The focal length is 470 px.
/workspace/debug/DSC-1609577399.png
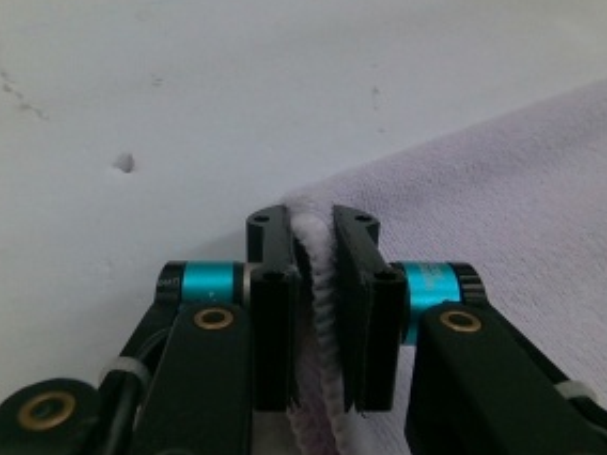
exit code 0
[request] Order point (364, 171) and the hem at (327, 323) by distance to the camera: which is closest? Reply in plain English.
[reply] Checking point (364, 171) against the hem at (327, 323), the one with less depth is the hem at (327, 323).
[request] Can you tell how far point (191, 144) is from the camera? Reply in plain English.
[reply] The depth of point (191, 144) is 13.0 centimetres.
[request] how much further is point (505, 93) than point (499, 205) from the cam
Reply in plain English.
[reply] Compared with point (499, 205), point (505, 93) is farther from the lens by 4.6 centimetres.
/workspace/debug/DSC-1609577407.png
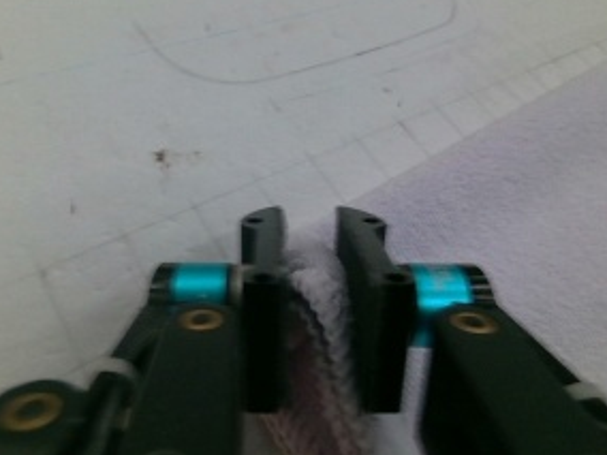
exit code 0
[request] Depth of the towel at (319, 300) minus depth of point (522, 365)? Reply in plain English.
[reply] With point (522, 365) set to zero depth, the towel at (319, 300) sits at 2.3 centimetres.
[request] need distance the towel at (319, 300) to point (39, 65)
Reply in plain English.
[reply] Measured in 3D, the distance from the towel at (319, 300) to point (39, 65) is 10.8 centimetres.
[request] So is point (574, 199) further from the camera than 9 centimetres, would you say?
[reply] yes
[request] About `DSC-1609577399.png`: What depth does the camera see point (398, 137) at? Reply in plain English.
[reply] The camera is separated from point (398, 137) by 14.7 centimetres.
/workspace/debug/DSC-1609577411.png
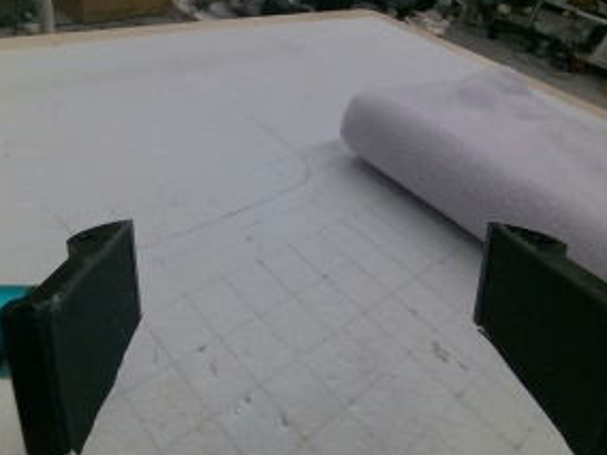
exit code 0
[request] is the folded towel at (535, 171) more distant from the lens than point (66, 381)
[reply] yes
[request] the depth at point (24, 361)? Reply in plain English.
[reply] Measured from the camera, point (24, 361) is 6.2 centimetres away.
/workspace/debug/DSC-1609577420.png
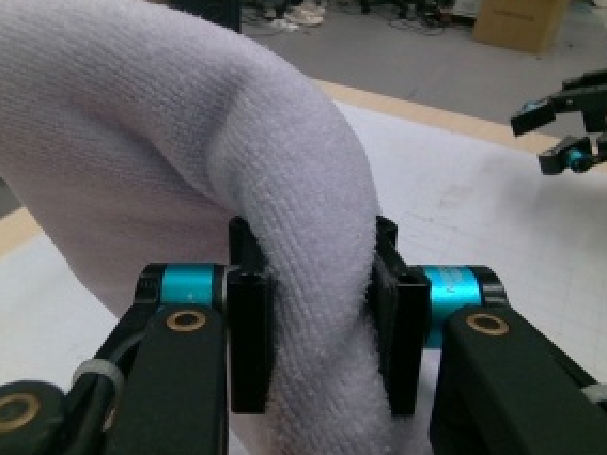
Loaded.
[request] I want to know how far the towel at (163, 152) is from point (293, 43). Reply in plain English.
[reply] The 3D distance between the towel at (163, 152) and point (293, 43) comes to 297.1 centimetres.
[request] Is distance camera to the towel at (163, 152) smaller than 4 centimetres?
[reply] no
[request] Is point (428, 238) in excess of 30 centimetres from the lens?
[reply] yes
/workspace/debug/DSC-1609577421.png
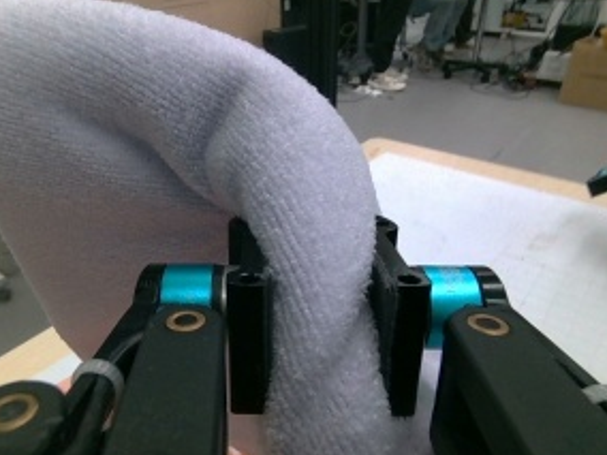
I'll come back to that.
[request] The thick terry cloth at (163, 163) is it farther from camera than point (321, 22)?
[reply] no
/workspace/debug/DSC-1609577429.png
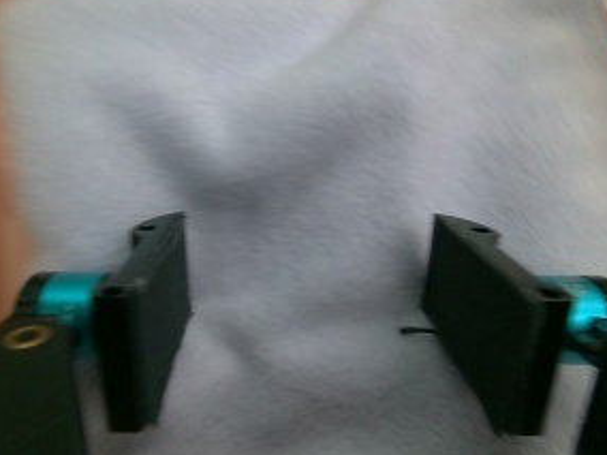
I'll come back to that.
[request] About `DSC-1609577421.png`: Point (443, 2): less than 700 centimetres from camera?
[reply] yes
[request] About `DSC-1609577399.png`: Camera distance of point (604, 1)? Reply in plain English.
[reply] The estimated depth of point (604, 1) from the camera is 22.1 centimetres.
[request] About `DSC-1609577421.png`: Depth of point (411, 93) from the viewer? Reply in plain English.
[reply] Point (411, 93) sits 336.5 centimetres from the camera.
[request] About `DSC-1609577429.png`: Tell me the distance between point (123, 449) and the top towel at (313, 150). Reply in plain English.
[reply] From point (123, 449) to the top towel at (313, 150) it is 9.4 centimetres.
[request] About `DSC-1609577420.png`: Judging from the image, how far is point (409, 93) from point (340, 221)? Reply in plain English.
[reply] The actual distance between point (409, 93) and point (340, 221) is close to 240.3 centimetres.
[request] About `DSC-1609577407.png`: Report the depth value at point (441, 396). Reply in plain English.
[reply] Point (441, 396) has a depth from the camera of 6.9 centimetres.
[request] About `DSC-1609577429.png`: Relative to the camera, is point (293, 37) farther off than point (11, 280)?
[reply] yes
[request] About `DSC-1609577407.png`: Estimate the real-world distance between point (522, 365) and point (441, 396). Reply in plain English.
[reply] Taking depth into account, point (522, 365) and point (441, 396) are 1.2 centimetres apart.
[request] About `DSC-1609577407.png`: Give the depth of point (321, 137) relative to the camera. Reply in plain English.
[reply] The distance between the lens and point (321, 137) is 14.5 centimetres.
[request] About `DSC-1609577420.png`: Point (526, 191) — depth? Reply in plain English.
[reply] Point (526, 191) sits 49.6 centimetres from the camera.
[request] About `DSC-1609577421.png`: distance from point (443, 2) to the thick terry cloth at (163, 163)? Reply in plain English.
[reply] The thick terry cloth at (163, 163) lies at a distance from point (443, 2) of about 398.9 centimetres.
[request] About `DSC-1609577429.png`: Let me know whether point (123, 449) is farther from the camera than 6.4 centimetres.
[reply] yes
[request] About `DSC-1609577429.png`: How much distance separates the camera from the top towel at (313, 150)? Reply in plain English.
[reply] Along the camera's viewing axis, the top towel at (313, 150) is 14.1 centimetres out.
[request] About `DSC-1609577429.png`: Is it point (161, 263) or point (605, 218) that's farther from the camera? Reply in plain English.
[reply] Of point (161, 263) and point (605, 218), the camera is farther from point (605, 218).
